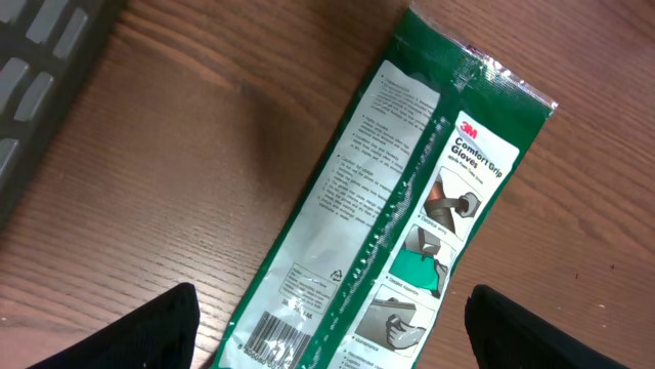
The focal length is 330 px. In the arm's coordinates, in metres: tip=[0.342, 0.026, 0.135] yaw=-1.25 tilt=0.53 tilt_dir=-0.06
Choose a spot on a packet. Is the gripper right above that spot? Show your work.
Packet: pixel (444, 118)
Spot straight below the gripper: (286, 240)
Gap right in the picture ≈ 0.113 m
Gap up in the picture ≈ 0.087 m
Picture right, in the arm's axes = (cos(yaw), sin(yaw)) = (cos(-1.25), sin(-1.25)) = (0.315, -0.949)
Picture up, in the arm's axes = (-sin(yaw), cos(yaw)) = (0.949, 0.315)
Move = gap right × picture right + gap up × picture up = 0.113 × (0.315, -0.949) + 0.087 × (0.949, 0.315) = (0.118, -0.080) m
New position = tip + move = (0.342, 0.026) + (0.118, -0.080) = (0.460, -0.054) m
Distance to move = √(0.118² + (-0.080)²) = 0.143 m
Lined up (within 0.02 m)? 0.143 ≥ 0.02, so no
